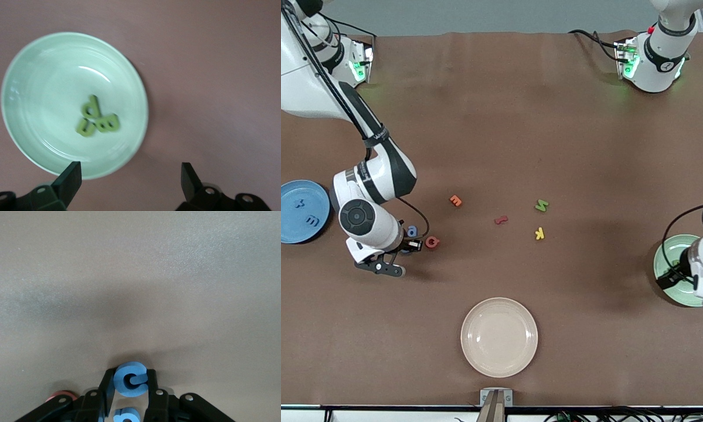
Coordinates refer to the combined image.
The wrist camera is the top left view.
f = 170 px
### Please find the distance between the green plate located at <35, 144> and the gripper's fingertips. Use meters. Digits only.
0.172

